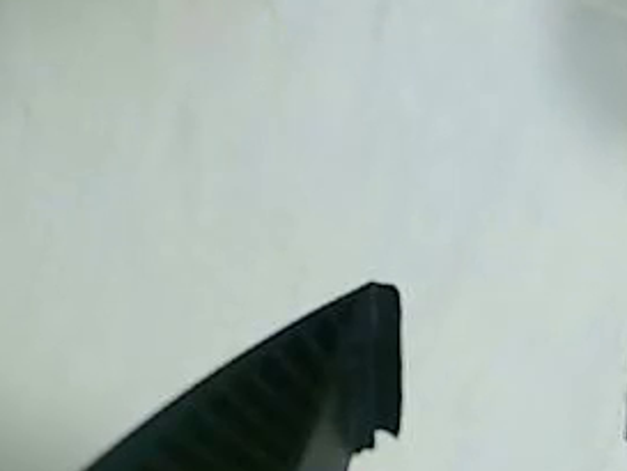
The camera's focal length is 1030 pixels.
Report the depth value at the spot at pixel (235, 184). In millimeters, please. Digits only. 266
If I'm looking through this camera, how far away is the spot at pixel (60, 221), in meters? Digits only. 0.268
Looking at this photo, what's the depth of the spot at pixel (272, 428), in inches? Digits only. 4.3
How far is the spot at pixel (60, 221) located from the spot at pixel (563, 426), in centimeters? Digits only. 13.8
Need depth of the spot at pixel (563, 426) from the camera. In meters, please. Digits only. 0.268
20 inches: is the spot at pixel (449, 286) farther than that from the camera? no
